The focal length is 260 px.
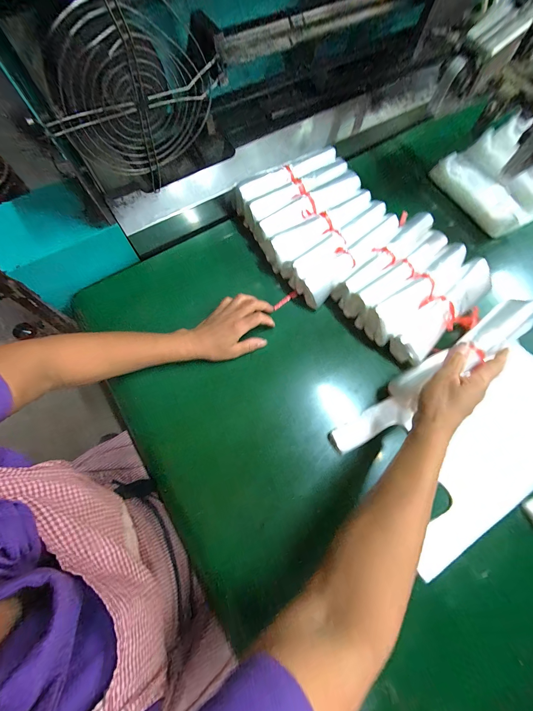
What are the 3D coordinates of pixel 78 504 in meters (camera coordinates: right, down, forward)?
(-0.180, 0.143, 0.249)

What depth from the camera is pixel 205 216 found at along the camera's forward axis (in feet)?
1.56

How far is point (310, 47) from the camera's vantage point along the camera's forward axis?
36.4 centimetres

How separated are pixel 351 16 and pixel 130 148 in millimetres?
360

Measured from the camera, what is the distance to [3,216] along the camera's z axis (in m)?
0.38

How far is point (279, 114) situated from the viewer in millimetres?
442

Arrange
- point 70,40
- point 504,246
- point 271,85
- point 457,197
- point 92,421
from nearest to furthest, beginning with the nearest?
point 70,40 → point 271,85 → point 457,197 → point 504,246 → point 92,421

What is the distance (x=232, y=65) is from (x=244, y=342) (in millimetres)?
352

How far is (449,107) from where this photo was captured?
13.46 inches

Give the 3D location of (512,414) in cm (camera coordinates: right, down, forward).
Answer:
(36.1, 8.6, 38.1)

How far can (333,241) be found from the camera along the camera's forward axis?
1.417ft

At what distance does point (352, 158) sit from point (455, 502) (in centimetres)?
64.3

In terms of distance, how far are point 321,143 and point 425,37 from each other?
203 mm

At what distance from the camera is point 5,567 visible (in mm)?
169

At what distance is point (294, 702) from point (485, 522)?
12.54 inches

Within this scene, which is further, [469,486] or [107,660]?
[469,486]

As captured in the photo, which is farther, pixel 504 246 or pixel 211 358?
pixel 504 246

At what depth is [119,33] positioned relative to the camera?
0.23 meters

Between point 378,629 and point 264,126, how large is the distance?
664mm

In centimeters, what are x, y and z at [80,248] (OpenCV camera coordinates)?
(-28.3, -16.2, 39.4)

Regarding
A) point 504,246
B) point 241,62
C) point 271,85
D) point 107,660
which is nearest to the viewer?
point 107,660

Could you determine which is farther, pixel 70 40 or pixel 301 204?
pixel 301 204

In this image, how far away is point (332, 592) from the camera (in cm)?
22.2
